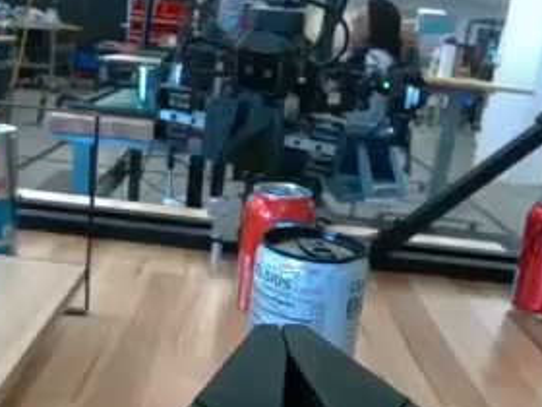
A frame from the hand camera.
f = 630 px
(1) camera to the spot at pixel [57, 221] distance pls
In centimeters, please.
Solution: 77.2 cm, roughly.
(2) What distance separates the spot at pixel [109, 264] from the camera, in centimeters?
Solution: 69.0 cm or so.
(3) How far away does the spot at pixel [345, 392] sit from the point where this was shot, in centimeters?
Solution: I'd say 7.7 cm.
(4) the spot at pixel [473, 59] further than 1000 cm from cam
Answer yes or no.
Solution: no
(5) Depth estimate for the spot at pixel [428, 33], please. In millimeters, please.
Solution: About 4631 mm.
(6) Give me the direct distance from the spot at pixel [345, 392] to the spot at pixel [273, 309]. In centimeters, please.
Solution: Around 24.4 cm, point to point.
